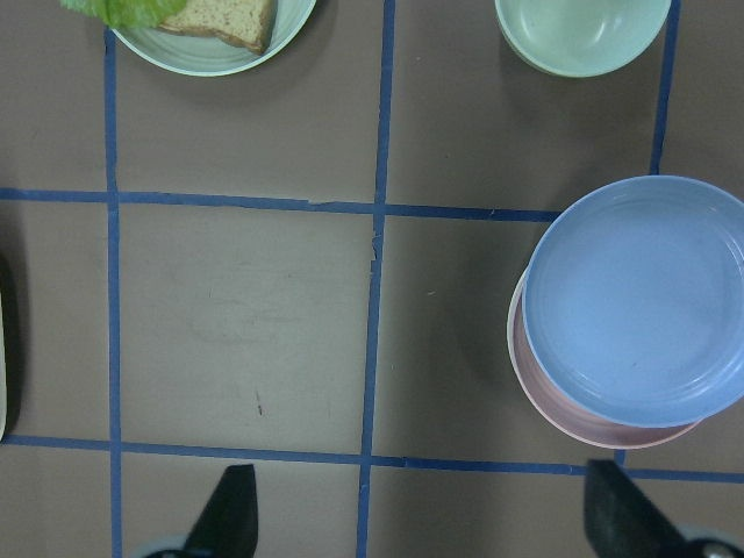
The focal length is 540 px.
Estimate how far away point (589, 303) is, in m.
0.487
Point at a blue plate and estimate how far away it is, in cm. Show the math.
Location: (634, 295)
Opposite edges: (633, 178), (633, 424)
Span in pixels = 424 - 178 = 246 px
Actual span ≈ 21.8 cm
Distance = focal length × actual span / span in pixels = 540 × 21.8 / 246 = 47.9 cm
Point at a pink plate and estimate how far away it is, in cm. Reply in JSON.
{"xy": [572, 419], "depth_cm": 48.9}
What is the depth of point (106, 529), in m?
0.535
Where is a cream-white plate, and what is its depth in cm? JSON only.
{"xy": [205, 57], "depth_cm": 46.4}
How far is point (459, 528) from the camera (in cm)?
52.9
